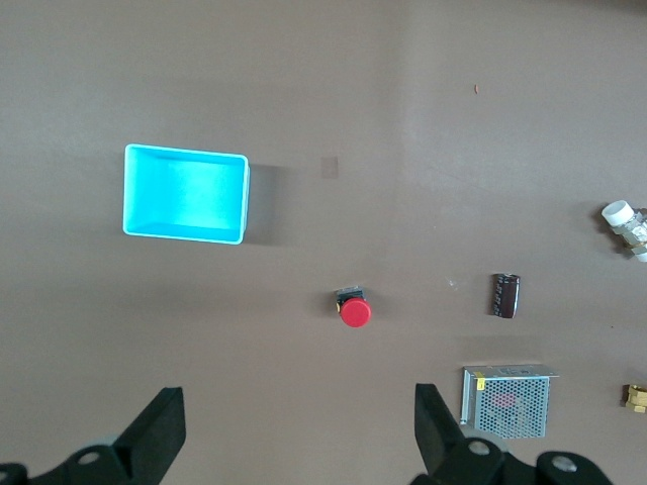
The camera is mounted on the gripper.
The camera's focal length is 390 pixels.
- What's the range from the camera to the table at pixel (300, 414)? Measure in centimetres. Round it.
- Looks like 60cm.
- What's the range from the camera to the red button at pixel (355, 312)? Measure in centimetres. Round it.
- Looks like 50cm.
- What's the range from the camera to pixel (523, 311)? Measure in centimetres. Round it.
- Looks like 59cm.
- What's the range from the camera to pixel (315, 217)? Measure in centimetres. Round it.
- Looks like 55cm.
- What's the range from the camera to pixel (62, 55)? Measure in centimetres. Round it.
- Looks like 51cm.
